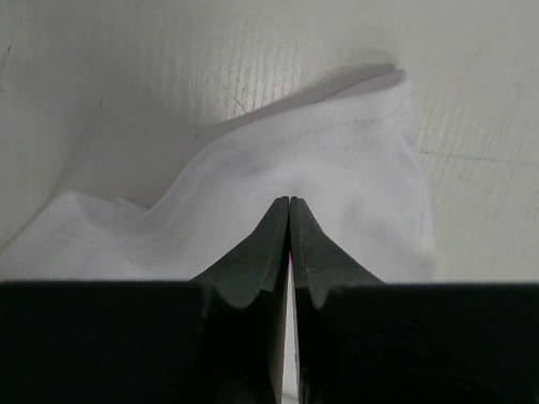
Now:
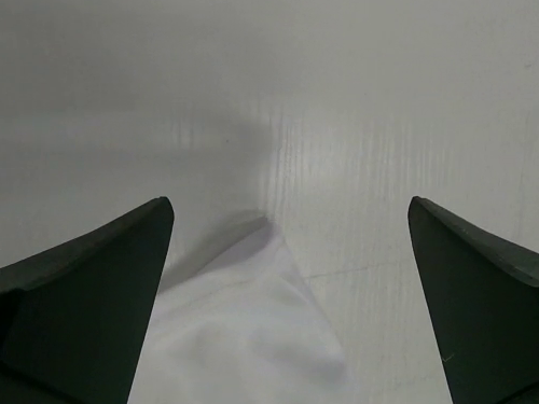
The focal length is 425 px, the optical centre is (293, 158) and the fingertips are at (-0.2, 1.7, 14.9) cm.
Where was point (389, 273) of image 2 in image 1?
[500, 173]
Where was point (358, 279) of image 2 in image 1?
[467, 170]
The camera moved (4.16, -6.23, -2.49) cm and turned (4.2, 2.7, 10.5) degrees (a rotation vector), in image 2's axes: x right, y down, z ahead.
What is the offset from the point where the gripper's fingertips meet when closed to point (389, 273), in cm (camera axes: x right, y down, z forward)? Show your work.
Match in image 1: (500, 173)
Lens distortion: small
Corrected for the turn = (500, 173) rotated by (-4.2, -2.7, -10.5) degrees = (478, 168)
Disparity in y = 168 - 273 = -105 px
Pixels from centre = 168 - 158 = 10 px
Depth = (focal length * move down - pixels from centre * move ahead) / disparity = (425 * (-6.23) - 10 * (-2.49)) / (-105) = (-2647.75 - (-24.9)) / (-105) = -2622.85 / (-105) = 25.0 cm
Right of the camera = (x - centre x) * depth / focal length = (389 - 293) * 25.0 / 425 = 5.6 cm
Down from the camera = (y - centre y) * depth / focal length = (273 - 158) * 25.0 / 425 = 6.8 cm
Offset = (right, down, depth) - fingertips = (5.6, 6.8, 25.0) - (-0.2, 1.7, 14.9) = (5.8, 5.1, 10.1) cm
If I closed now, would that point be between the fingertips? no
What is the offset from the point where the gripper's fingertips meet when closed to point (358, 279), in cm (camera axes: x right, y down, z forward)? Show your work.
Match in image 1: (467, 170)
Lens distortion: small
Corrected for the turn = (467, 170) rotated by (-4.2, -2.7, -10.5) degrees = (447, 171)
Disparity in y = 171 - 279 = -108 px
Pixels from centre = 171 - 158 = 13 px
Depth = (focal length * move down - pixels from centre * move ahead) / disparity = (425 * (-6.23) - 13 * (-2.49)) / (-108) = (-2647.75 - (-32.37)) / (-108) = -2615.38 / (-108) = 24.2 cm
Right of the camera = (x - centre x) * depth / focal length = (358 - 293) * 24.2 / 425 = 3.7 cm
Down from the camera = (y - centre y) * depth / focal length = (279 - 158) * 24.2 / 425 = 6.9 cm
Offset = (right, down, depth) - fingertips = (3.7, 6.9, 24.2) - (-0.2, 1.7, 14.9) = (3.9, 5.2, 9.3) cm
If I closed now, would that point be between the fingertips? no
